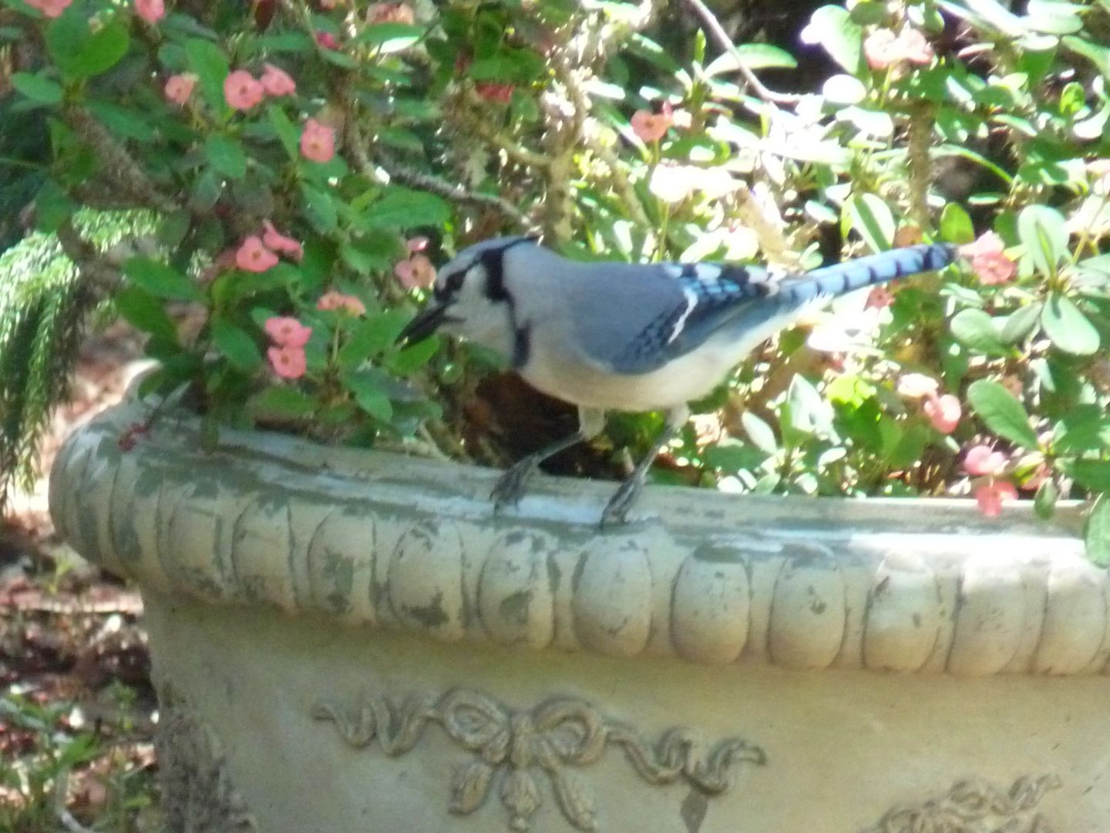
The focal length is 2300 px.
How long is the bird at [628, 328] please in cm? 26.1 centimeters.
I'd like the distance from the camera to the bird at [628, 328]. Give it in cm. 105.0 centimeters.
